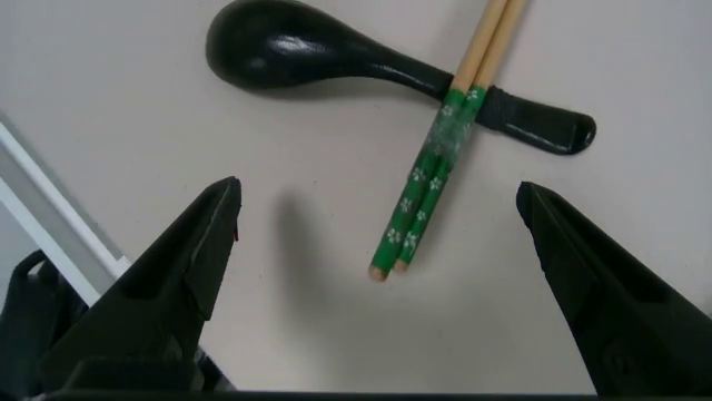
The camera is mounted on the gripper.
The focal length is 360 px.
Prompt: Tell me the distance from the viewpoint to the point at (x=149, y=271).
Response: 7.8 centimetres.

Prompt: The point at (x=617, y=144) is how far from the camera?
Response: 14.4 centimetres.

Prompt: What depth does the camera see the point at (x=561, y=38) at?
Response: 14.8 centimetres.

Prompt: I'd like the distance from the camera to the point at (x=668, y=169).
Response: 14.3 centimetres.

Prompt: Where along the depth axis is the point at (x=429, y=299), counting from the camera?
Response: 13.2 centimetres.

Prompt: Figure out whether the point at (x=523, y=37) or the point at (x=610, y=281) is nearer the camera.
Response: The point at (x=610, y=281).

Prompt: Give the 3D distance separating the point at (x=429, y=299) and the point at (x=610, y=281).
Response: 6.4 centimetres.

